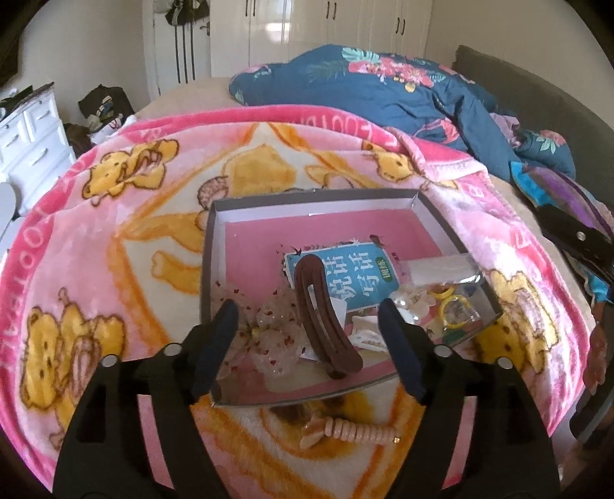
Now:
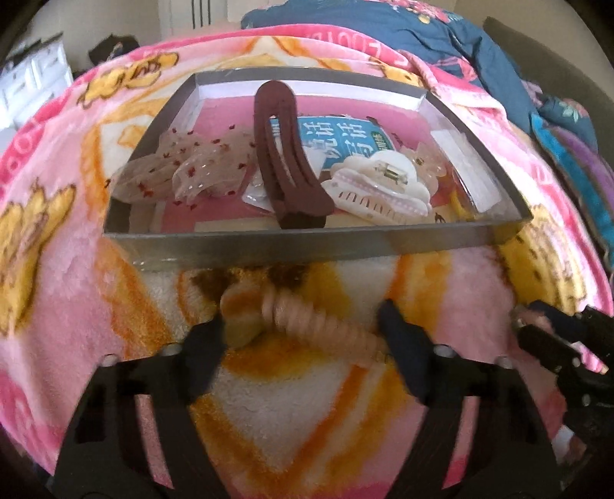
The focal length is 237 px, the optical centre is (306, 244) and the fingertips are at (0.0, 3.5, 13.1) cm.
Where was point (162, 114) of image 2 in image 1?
[205, 264]
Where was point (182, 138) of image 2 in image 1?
[230, 295]
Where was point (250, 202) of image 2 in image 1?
[302, 356]
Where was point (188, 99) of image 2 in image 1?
[214, 231]
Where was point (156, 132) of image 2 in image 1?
[206, 292]
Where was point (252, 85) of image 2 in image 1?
[266, 209]
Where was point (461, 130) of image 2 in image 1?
[448, 234]
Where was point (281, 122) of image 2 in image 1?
[316, 291]
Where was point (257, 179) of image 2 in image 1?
[304, 338]
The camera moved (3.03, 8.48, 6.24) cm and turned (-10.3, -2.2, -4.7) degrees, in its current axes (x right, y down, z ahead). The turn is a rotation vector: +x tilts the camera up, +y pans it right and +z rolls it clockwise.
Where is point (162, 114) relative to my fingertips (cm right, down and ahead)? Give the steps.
Match in image 1: (205, 264)
Lens distortion: too large to triangulate
Depth ≈ 14.5 cm
Right of the camera ≈ -11.8 cm
Down from the camera ≈ -10.6 cm
From the fingertips = (right, down, depth) − fingertips = (-11.8, -10.6, 14.5) − (0.0, 3.5, 13.1) = (-11.8, -14.1, 1.4) cm
Between the fingers? no
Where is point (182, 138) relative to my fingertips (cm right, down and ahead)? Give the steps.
Match in image 1: (230, 295)
Lens distortion: too large to triangulate
Depth ≈ 14.5 cm
Right of the camera ≈ -9.2 cm
Down from the camera ≈ -7.9 cm
From the fingertips = (right, down, depth) − fingertips = (-9.2, -7.9, 14.5) − (0.0, 3.5, 13.1) = (-9.2, -11.4, 1.4) cm
Between the fingers? no
